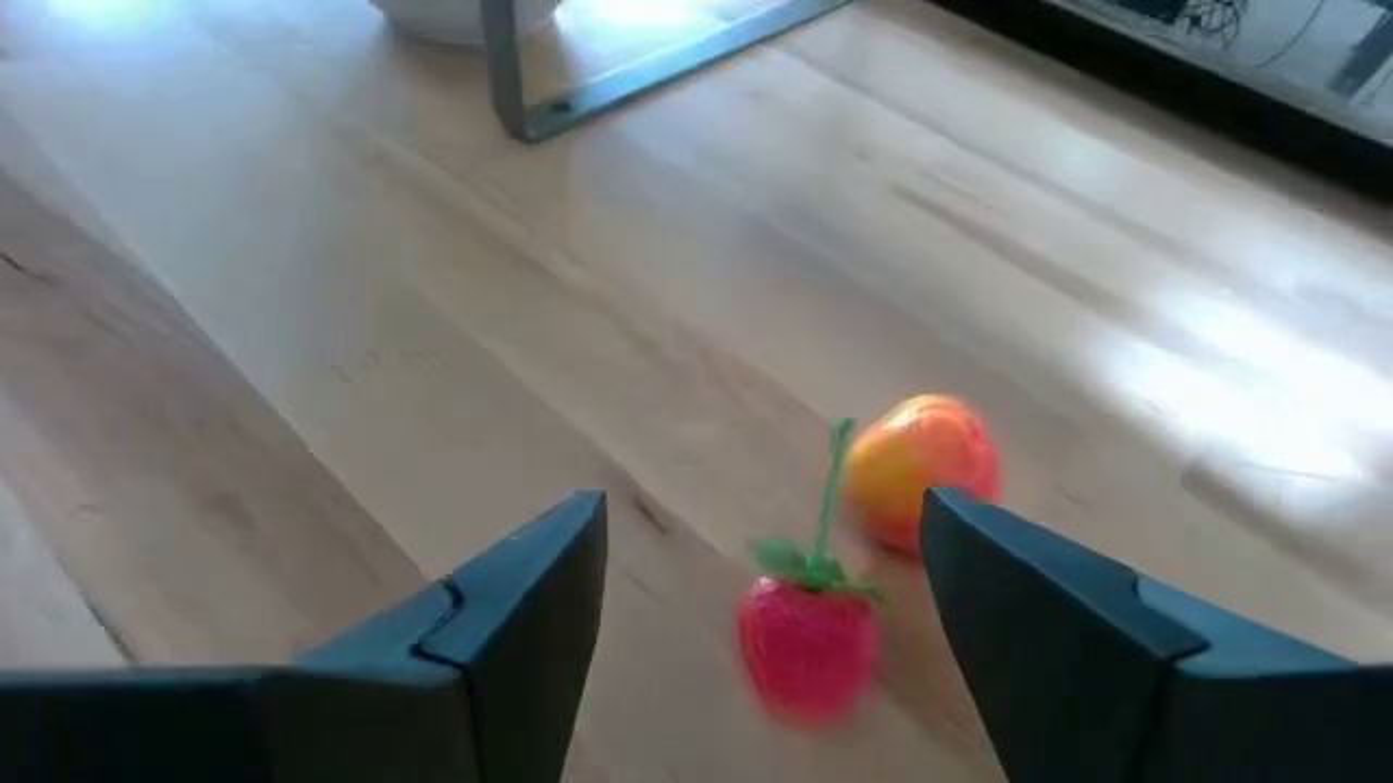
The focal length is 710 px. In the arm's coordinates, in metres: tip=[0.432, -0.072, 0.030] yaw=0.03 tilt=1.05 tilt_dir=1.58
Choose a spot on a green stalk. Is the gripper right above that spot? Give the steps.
Green stalk: at (828, 505)
Spot straight below the gripper: (762, 583)
Error right in the image ≈ 0.017 m
Error up in the image ≈ 0.023 m
Image right, in the arm's axes = (cos(yaw), sin(yaw)) = (cos(0.03), sin(0.03)) = (1.000, 0.030)
Image up, in the arm's axes = (-sin(yaw), cos(yaw)) = (-0.030, 1.000)
Move = error right × image right + error up × image up = 0.017 × (1.000, 0.030) + 0.023 × (-0.030, 1.000) = (0.016, 0.024) m
Goal = tip + move = (0.432, -0.072) + (0.016, 0.024) = (0.448, -0.048) m
Distance to move = √(0.016² + 0.024²) = 0.029 m
Lined up (within 0.02 m)? 0.029 ≥ 0.02, so no
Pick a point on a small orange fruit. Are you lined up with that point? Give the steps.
Small orange fruit: at (926, 466)
Spot straight below the gripper: (762, 583)
Error right in the image ≈ 0.031 m
Error up in the image ≈ 0.018 m
Image right, in the arm's axes = (cos(yaw), sin(yaw)) = (cos(0.03), sin(0.03)) = (1.000, 0.030)
Image up, in the arm's axes = (-sin(yaw), cos(yaw)) = (-0.030, 1.000)
Move = error right × image right + error up × image up = 0.031 × (1.000, 0.030) + 0.018 × (-0.030, 1.000) = (0.030, 0.019) m
Goal = tip + move = (0.432, -0.072) + (0.030, 0.019) = (0.462, -0.053) m
Distance to move = √(0.030² + 0.019²) = 0.036 m
Lined up (within 0.02 m)? 0.036 ≥ 0.02, so no
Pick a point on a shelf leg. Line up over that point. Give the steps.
Shelf leg: at (512, 90)
Spot straight below the gripper: (762, 583)
Error right in the image ≈ -0.070 m
Error up in the image ≈ 0.154 m
Image right, in the arm's axes = (cos(yaw), sin(yaw)) = (cos(0.03), sin(0.03)) = (1.000, 0.030)
Image up, in the arm's axes = (-sin(yaw), cos(yaw)) = (-0.030, 1.000)
Move = error right × image right + error up × image up = -0.070 × (1.000, 0.030) + 0.154 × (-0.030, 1.000) = (-0.075, 0.152) m
Goal = tip + move = (0.432, -0.072) + (-0.075, 0.152) = (0.357, 0.080) m
Distance to move = √((-0.075)² + 0.152²) = 0.169 m
Lined up to begin with (within 0.02 m)? 0.169 ≥ 0.02, so no
